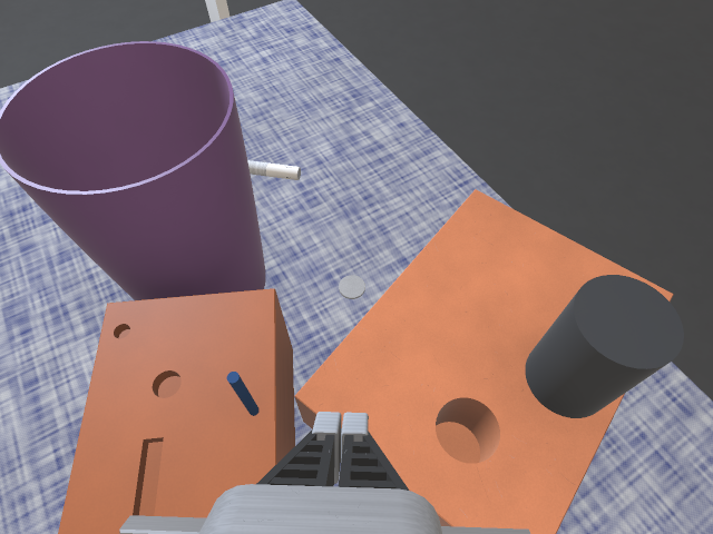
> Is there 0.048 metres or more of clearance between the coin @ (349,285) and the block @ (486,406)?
no
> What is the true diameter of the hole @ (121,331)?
0.008 metres
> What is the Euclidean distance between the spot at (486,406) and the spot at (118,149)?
0.242 metres
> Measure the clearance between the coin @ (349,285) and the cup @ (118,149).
0.050 metres
